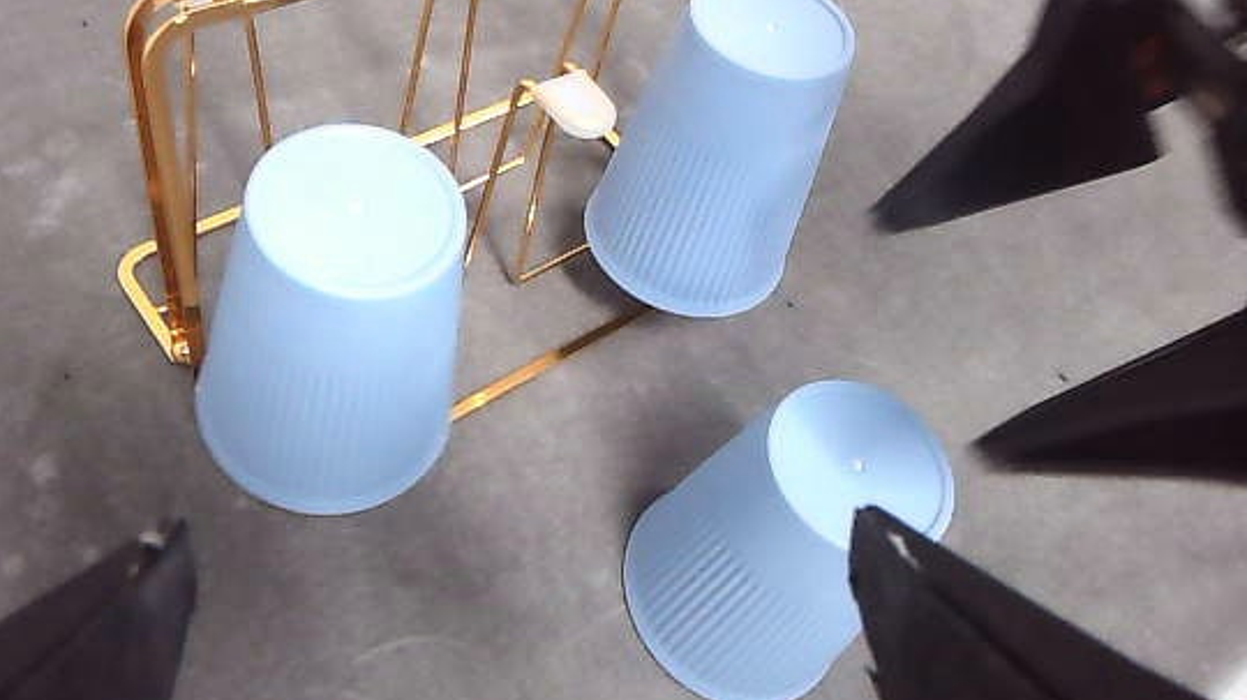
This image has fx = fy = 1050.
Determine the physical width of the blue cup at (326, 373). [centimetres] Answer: It measures about 6.5 centimetres.
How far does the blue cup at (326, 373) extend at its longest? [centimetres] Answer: around 11.8 centimetres
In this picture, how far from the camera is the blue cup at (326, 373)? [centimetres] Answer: The depth is 27.2 centimetres.
